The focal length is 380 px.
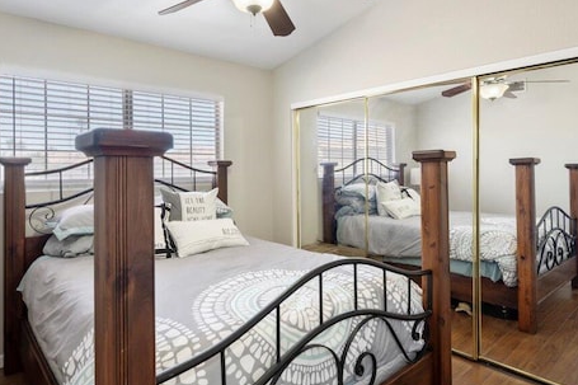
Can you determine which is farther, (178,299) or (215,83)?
(215,83)

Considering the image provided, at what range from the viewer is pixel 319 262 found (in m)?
2.23

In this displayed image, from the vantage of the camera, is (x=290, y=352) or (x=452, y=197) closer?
(x=290, y=352)

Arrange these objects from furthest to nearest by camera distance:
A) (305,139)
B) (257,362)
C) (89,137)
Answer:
(305,139) → (257,362) → (89,137)

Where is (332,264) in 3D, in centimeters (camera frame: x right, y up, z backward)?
(17, -28, -150)

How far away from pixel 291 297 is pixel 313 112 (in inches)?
96.6

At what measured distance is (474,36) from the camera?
8.17ft

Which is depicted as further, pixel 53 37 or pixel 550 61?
pixel 53 37

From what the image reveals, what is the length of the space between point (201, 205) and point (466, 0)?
7.76 ft

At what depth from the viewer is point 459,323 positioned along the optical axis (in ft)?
9.70

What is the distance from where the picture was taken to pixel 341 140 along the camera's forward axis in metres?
3.46

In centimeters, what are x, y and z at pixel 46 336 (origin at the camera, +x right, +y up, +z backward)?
(-111, -65, -174)

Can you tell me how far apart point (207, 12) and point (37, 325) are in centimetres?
231

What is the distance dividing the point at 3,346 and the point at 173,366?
7.21 feet

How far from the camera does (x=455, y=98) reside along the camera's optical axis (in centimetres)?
263

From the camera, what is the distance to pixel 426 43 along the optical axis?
2.75 metres

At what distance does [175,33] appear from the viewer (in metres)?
2.99

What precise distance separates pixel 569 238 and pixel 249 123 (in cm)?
281

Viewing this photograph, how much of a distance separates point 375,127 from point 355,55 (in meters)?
0.68

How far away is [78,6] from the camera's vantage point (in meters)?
2.45

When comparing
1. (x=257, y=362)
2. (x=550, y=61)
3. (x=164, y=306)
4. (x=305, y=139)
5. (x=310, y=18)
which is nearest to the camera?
(x=257, y=362)

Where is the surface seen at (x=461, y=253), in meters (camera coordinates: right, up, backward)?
(1.22, -0.42, -2.73)

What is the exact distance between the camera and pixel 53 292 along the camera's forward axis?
1.86 meters
